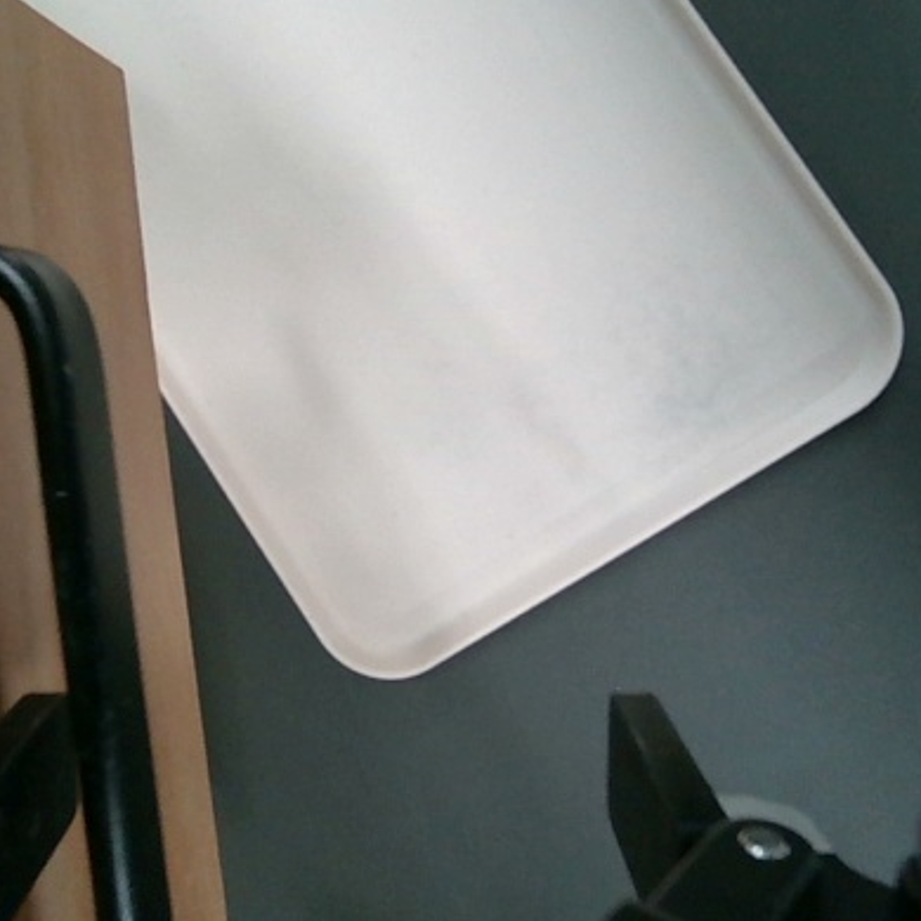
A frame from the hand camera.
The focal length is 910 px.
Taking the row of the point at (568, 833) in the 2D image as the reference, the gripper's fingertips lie above it.
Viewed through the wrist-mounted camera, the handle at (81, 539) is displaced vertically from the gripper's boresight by 3.3 centimetres up.
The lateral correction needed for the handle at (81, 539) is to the left.
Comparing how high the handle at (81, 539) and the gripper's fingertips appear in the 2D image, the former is higher.
